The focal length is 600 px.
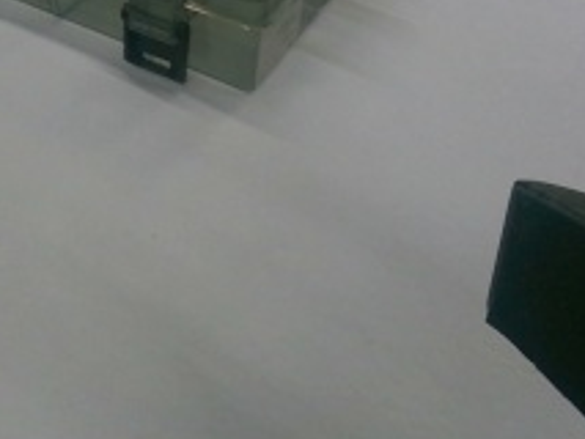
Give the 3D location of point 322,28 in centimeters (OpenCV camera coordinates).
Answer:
(1.2, -8.1, 25.9)

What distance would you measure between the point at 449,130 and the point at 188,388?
0.14m

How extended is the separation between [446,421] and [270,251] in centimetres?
6.8

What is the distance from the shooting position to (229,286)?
18.1cm

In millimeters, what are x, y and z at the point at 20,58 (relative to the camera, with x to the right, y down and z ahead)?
(-111, -66, 229)

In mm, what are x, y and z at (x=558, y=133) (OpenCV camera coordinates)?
(94, -31, 236)

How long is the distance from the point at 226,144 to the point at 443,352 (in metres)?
0.10

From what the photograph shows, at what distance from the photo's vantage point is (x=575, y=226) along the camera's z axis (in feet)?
0.29

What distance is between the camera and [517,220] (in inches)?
3.79

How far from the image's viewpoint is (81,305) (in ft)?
0.56

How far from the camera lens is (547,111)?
0.798ft

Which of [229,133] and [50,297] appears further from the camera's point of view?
[229,133]

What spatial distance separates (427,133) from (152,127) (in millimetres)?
100

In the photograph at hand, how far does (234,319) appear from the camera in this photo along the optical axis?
6.89 inches

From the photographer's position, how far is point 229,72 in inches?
8.85

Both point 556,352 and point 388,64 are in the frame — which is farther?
point 388,64

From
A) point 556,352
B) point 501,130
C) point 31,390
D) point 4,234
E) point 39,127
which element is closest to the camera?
point 556,352

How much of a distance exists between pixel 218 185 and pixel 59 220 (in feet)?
0.18

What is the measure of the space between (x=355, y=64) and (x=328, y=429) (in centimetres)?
14.7

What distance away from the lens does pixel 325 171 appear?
21.2cm

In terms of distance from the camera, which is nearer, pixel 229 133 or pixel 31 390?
pixel 31 390

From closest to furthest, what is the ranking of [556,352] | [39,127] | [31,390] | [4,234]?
1. [556,352]
2. [31,390]
3. [4,234]
4. [39,127]

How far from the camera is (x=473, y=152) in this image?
22.6cm
